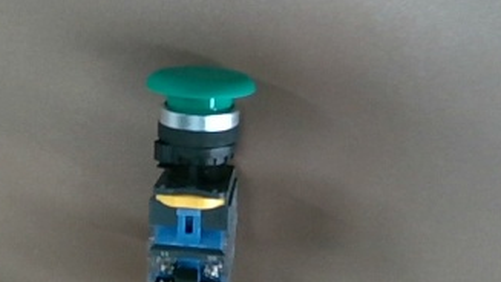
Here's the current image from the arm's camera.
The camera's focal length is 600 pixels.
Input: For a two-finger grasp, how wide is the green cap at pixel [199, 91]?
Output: 1.7 cm.
